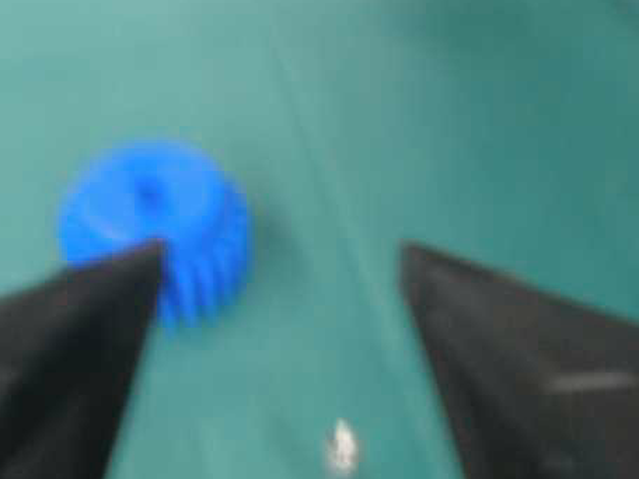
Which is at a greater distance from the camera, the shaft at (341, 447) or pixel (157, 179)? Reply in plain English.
Pixel (157, 179) is deeper.

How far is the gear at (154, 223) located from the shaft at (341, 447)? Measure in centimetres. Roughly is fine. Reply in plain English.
About 11 centimeters apart.

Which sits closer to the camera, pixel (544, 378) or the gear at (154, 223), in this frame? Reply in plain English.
Pixel (544, 378) is closer.

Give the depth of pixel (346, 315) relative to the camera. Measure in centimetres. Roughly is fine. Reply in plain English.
That's 38 centimeters.

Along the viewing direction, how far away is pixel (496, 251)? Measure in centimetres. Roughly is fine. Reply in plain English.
Estimated at 41 centimeters.

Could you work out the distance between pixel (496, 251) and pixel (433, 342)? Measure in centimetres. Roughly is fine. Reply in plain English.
I get 27 centimeters.

